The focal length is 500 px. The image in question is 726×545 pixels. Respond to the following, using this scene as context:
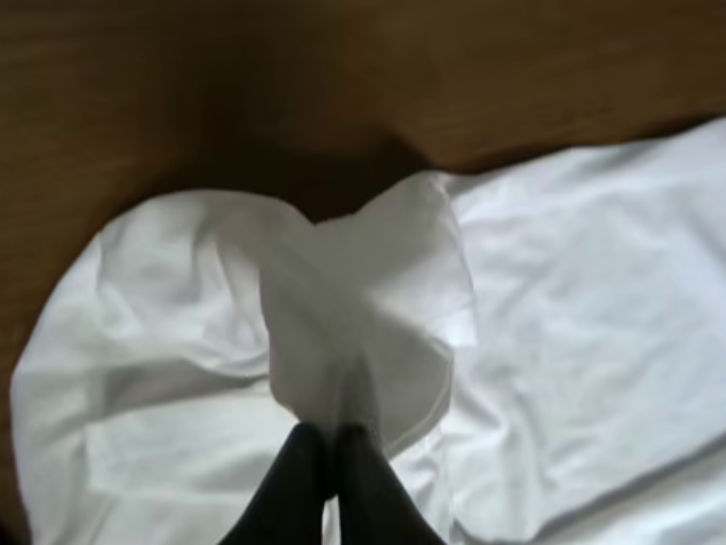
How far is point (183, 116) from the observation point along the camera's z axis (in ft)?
0.802

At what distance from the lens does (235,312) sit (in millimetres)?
236

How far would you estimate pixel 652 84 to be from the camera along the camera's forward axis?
0.951 ft

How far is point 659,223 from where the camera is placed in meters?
0.288

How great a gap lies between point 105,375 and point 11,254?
75 millimetres

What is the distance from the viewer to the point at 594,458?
27.8cm

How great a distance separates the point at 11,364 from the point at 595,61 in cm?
34.7

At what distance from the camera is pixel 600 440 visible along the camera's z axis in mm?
279

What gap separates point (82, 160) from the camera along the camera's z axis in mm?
236

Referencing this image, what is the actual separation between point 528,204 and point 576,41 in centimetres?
9.7

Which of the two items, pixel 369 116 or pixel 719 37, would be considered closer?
pixel 369 116

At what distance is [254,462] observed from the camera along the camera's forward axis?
0.243 meters

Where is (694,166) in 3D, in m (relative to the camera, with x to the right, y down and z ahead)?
(0.189, -0.060, 0.292)

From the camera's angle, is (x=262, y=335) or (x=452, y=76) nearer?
(x=262, y=335)

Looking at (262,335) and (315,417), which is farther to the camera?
(262,335)

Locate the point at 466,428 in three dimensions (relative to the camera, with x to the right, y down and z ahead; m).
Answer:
(0.054, 0.083, 0.266)

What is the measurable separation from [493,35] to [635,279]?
0.156 metres

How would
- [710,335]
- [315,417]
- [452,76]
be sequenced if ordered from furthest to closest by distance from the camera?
[710,335]
[452,76]
[315,417]

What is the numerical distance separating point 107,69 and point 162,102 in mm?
32

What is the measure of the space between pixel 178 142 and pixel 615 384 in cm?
26.8

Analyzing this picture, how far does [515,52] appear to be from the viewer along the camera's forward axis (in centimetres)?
27.5

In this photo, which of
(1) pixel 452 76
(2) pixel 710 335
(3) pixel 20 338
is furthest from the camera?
(2) pixel 710 335

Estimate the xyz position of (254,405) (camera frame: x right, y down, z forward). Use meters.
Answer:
(-0.054, 0.066, 0.242)
